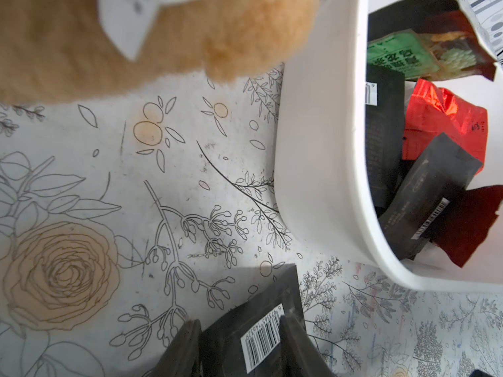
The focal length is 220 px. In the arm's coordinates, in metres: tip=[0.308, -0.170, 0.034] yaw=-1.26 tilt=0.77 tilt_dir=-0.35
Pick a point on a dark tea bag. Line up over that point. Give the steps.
Dark tea bag: at (385, 80)
Going straight down, the gripper lands at: (226, 320)
Error right in the picture ≈ 0.103 m
Error up in the picture ≈ 0.129 m
Picture right, in the arm's axes = (cos(yaw), sin(yaw)) = (cos(-1.26), sin(-1.26)) = (0.306, -0.952)
Picture up, in the arm's axes = (-sin(yaw), cos(yaw)) = (0.952, 0.306)
Move = error right × picture right + error up × picture up = 0.103 × (0.306, -0.952) + 0.129 × (0.952, 0.306) = (0.154, -0.059) m
Target = tip + move = (0.308, -0.170) + (0.154, -0.059) = (0.462, -0.229) m
Distance to move = √(0.154² + (-0.059)²) = 0.165 m
Already lined up (within 0.02 m)? 0.165 ≥ 0.02, so no
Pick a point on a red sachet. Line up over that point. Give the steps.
Red sachet: at (463, 227)
Going straight down, the gripper lands at: (226, 320)
Error right in the picture ≈ 0.167 m
Error up in the picture ≈ 0.039 m
Picture right, in the arm's axes = (cos(yaw), sin(yaw)) = (cos(-1.26), sin(-1.26)) = (0.306, -0.952)
Picture up, in the arm's axes = (-sin(yaw), cos(yaw)) = (0.952, 0.306)
Move = error right × picture right + error up × picture up = 0.167 × (0.306, -0.952) + 0.039 × (0.952, 0.306) = (0.088, -0.147) m
Target = tip + move = (0.308, -0.170) + (0.088, -0.147) = (0.396, -0.317) m
Distance to move = √(0.088² + (-0.147)²) = 0.171 m
Already lined up (within 0.02 m)? 0.171 ≥ 0.02, so no
